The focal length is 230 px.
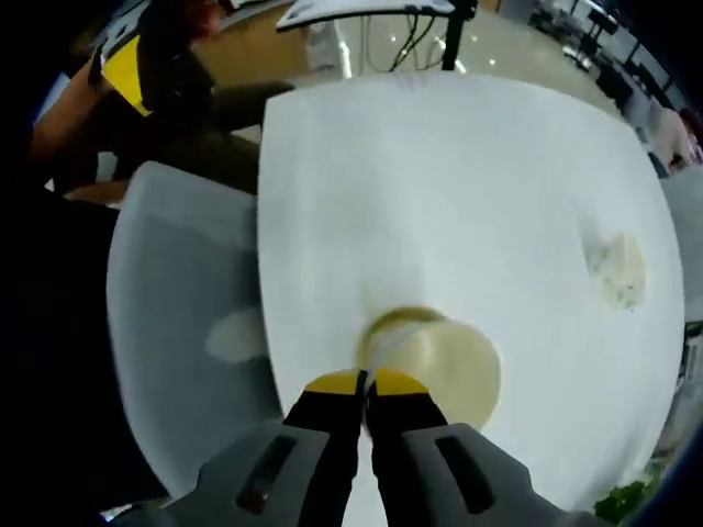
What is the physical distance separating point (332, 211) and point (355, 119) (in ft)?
0.499

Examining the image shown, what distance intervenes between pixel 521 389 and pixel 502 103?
44.3cm

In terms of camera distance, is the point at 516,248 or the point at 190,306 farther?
the point at 516,248

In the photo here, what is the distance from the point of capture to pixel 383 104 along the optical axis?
0.288m

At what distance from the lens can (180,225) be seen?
19.0cm

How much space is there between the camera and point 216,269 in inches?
9.29

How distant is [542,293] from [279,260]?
318mm

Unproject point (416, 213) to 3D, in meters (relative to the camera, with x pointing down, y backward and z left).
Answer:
(-0.060, -0.252, -0.061)

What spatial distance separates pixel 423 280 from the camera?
23.8 cm

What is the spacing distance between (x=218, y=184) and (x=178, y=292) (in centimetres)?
13.6

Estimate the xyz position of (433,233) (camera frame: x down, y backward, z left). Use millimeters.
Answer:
(-37, -246, -77)

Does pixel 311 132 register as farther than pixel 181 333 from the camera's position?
Yes

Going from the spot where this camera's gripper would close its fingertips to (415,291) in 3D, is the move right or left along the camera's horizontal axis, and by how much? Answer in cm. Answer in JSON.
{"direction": "right", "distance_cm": 4.4}

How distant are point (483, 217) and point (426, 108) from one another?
19.0cm

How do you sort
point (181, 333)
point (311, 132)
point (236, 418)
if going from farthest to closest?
point (311, 132), point (236, 418), point (181, 333)

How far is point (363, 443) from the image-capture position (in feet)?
0.683

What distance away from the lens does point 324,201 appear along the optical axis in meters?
0.264

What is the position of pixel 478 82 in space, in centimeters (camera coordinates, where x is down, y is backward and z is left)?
(-34.1, -29.0, -21.4)

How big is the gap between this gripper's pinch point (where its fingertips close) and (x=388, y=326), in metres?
0.107

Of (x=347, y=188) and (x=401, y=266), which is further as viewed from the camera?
(x=347, y=188)

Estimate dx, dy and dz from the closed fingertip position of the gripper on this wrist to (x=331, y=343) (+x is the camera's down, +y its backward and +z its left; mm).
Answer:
(25, -106, 44)

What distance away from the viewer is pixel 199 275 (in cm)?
21.4

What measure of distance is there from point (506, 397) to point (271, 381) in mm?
311

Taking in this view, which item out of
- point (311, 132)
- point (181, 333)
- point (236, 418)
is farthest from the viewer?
point (311, 132)

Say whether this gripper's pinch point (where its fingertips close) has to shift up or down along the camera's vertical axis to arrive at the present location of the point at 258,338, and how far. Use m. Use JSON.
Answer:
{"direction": "down", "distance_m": 0.041}

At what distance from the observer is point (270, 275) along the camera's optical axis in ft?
0.831

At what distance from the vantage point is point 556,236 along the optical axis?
0.232 meters
